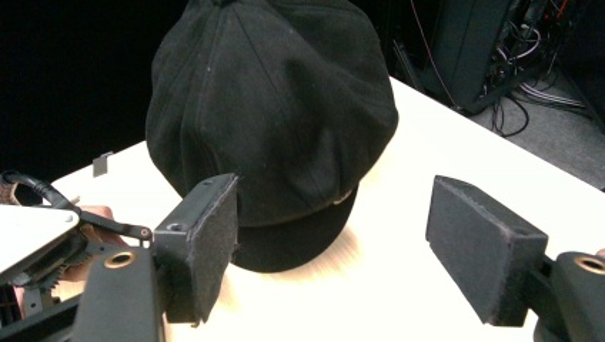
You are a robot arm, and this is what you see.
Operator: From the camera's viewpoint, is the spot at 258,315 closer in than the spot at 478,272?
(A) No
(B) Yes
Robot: A
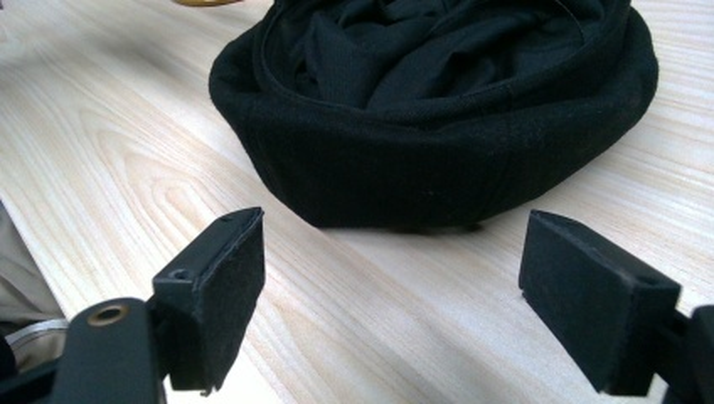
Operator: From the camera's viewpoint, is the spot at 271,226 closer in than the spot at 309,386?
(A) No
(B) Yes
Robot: A
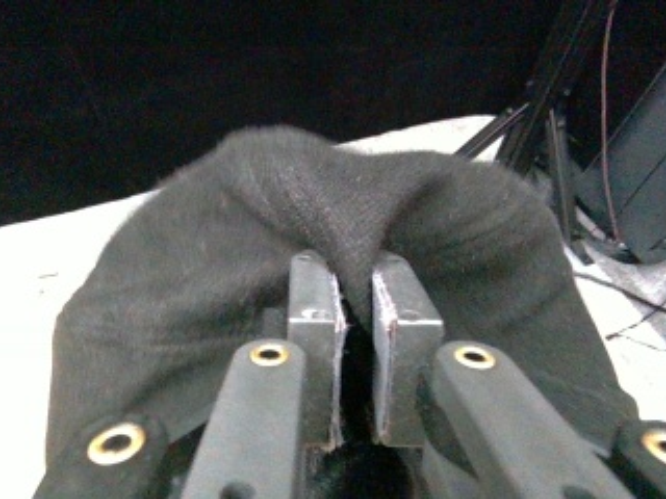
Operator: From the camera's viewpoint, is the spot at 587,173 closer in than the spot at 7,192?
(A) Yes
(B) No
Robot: B
